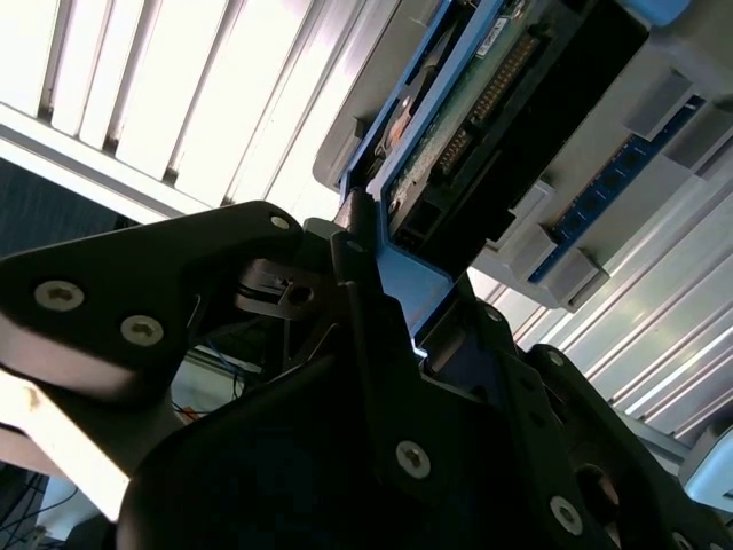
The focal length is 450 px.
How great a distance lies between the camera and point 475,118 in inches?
4.61

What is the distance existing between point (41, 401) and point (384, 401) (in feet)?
0.165

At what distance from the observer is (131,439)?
64mm

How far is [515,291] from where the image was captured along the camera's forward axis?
0.334 meters

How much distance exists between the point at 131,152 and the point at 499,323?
10.40 inches

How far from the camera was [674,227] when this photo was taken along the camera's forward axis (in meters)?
0.306

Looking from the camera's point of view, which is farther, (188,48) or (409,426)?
(188,48)

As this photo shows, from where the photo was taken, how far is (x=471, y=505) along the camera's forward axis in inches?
2.68

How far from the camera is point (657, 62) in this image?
0.244 metres

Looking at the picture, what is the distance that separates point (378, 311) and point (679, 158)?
263 millimetres

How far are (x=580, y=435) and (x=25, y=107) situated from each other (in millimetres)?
335

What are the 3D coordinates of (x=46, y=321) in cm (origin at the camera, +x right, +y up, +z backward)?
(-4.4, -0.7, -6.3)

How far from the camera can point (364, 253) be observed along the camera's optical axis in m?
0.116

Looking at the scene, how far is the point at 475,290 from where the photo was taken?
334 mm

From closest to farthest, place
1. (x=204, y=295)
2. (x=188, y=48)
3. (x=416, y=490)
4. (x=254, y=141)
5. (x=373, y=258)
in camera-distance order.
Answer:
1. (x=416, y=490)
2. (x=204, y=295)
3. (x=373, y=258)
4. (x=188, y=48)
5. (x=254, y=141)

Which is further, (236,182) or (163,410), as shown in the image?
(236,182)

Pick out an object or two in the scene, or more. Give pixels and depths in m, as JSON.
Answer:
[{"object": "disk", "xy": [481, 103], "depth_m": 0.116}]

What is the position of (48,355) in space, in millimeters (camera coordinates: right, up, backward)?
(-44, -12, -62)
